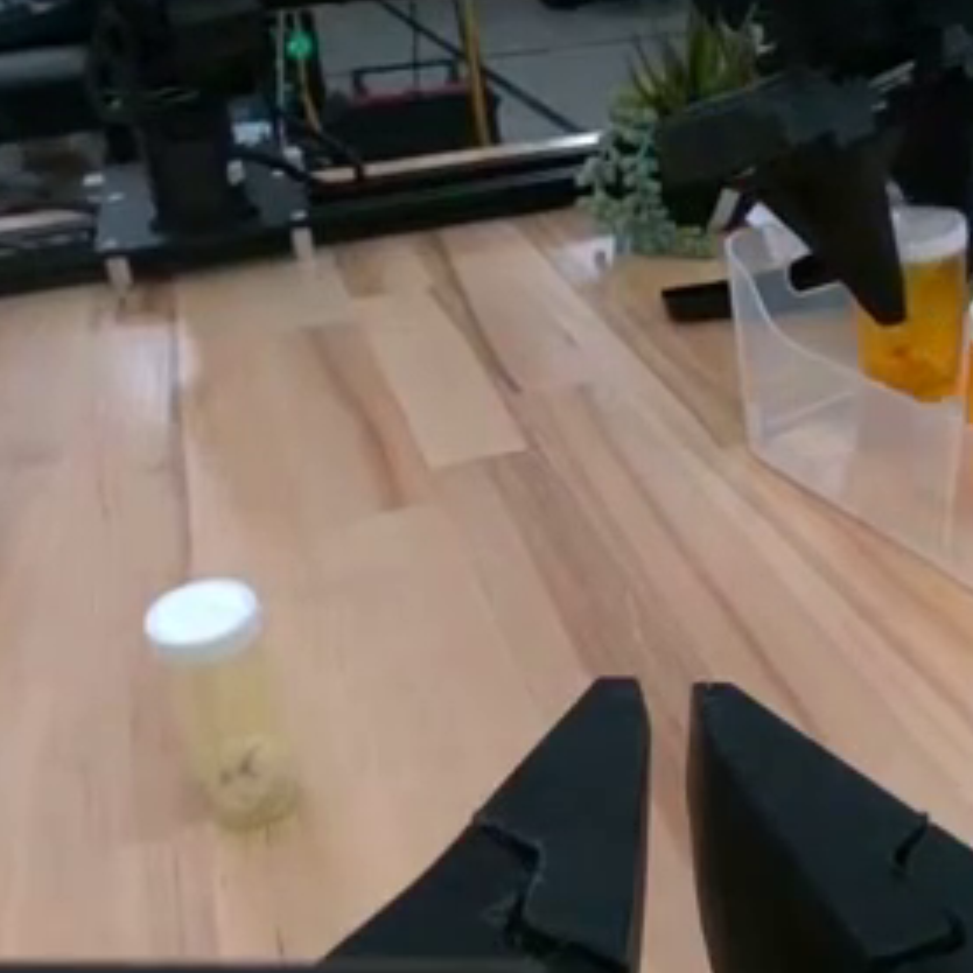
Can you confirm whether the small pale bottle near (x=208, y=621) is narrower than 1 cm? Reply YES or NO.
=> NO
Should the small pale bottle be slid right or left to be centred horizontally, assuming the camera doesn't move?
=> right
